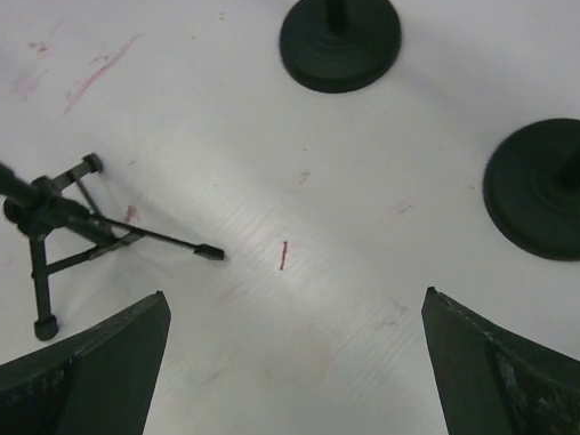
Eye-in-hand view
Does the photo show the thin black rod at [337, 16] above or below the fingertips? above
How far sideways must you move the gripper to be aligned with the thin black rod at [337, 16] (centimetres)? right by 2.8 cm
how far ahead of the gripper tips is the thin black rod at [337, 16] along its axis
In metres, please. ~0.302 m
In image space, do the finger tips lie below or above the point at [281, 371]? above
